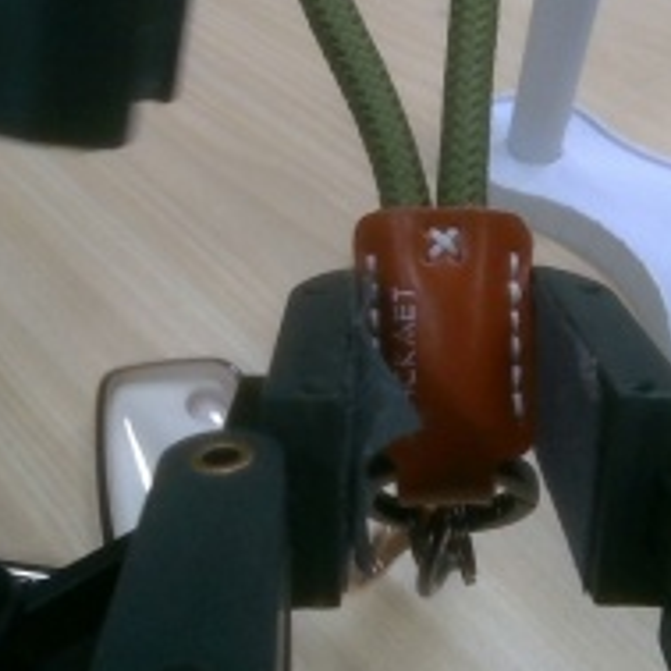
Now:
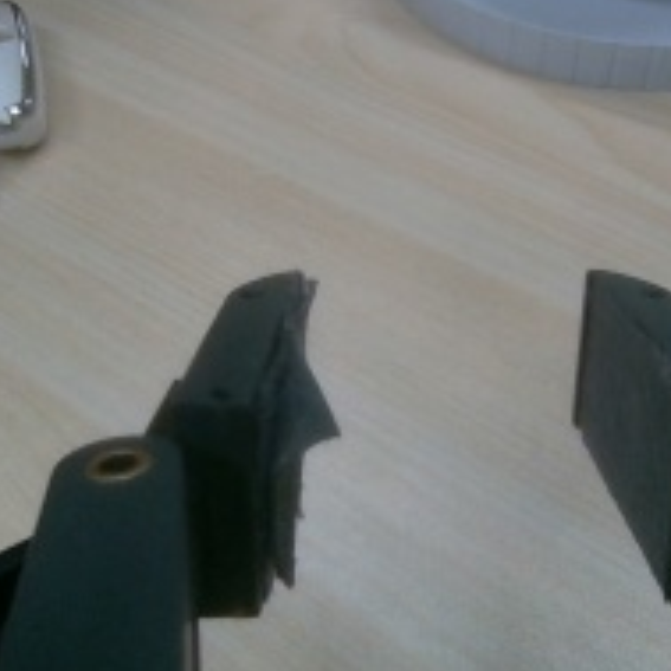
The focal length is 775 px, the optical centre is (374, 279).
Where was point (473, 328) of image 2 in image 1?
out of view
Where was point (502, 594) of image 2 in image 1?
out of view
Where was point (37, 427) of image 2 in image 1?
out of view
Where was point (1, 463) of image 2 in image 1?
out of view
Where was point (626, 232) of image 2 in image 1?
out of view
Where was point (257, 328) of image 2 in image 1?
on the gripper
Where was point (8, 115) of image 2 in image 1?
hidden
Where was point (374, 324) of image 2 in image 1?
out of view
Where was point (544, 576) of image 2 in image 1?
out of view
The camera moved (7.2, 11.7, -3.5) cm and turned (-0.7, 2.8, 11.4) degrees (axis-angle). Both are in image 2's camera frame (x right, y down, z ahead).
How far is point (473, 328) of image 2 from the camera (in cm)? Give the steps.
Match in image 1: out of view, so can't triangulate
Depth ~ 17.6 cm
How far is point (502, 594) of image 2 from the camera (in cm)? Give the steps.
Match in image 1: out of view, so can't triangulate
Depth ~ 13.9 cm
